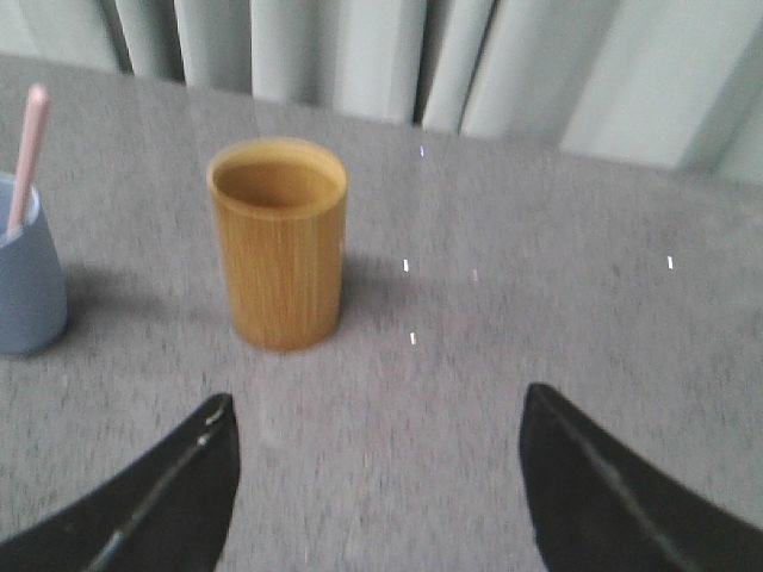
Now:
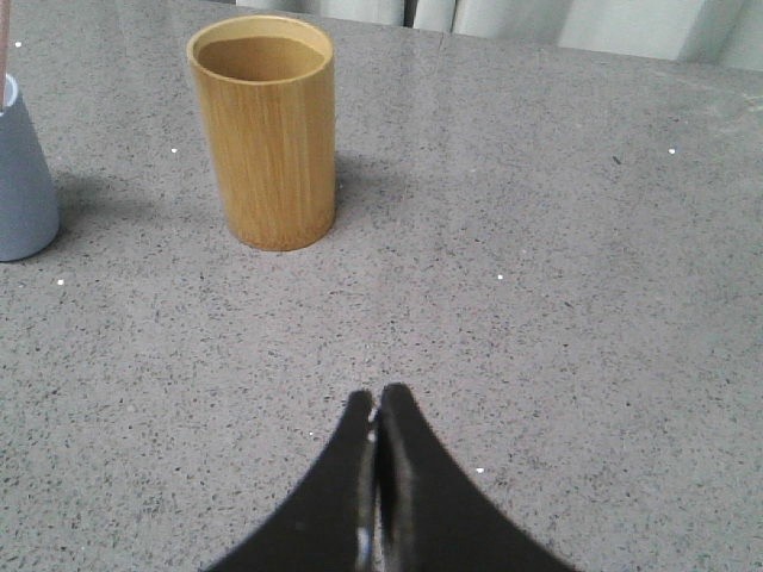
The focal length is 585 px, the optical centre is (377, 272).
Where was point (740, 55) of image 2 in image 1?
[736, 165]
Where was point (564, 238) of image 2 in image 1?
[564, 350]
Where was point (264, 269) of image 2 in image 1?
[265, 372]
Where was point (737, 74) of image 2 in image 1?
[732, 185]
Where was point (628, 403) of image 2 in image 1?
hidden
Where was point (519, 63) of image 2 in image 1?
[521, 166]
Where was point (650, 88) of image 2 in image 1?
[648, 197]
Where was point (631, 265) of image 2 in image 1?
[630, 381]
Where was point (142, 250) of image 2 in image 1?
[147, 348]
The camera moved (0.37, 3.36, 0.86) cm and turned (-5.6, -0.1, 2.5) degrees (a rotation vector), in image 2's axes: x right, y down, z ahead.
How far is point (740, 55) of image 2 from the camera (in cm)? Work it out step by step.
Match in image 1: (736, 165)
Lens distortion: small
With the camera's turn undone = (736, 165) rotated by (5.6, 0.1, -2.5) degrees = (740, 88)
Parallax in y = 88 - 55 = 33 px
Pixels from centre = 88 - 272 = -184 px
Depth = (focal length × move down - pixels from centre × move ahead) / parallax = (585 × 3.36 - (-184) × 0.86) / 33 = (1965.6 - (-158.24)) / 33 = 2123.84 / 33 = 64.4 cm
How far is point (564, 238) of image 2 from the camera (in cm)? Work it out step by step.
Match in image 1: (564, 350)
Lens distortion: small
With the camera's turn undone = (564, 350) rotated by (5.6, 0.1, -2.5) degrees = (566, 284)
Parallax in y = 284 - 238 = 46 px
Pixels from centre = 284 - 272 = 12 px
Depth = (focal length × move down - pixels from centre × move ahead) / parallax = (585 × 3.36 - 12 × 0.86) / 46 = (1965.6 - 10.32) / 46 = 1955.28 / 46 = 42.5 cm
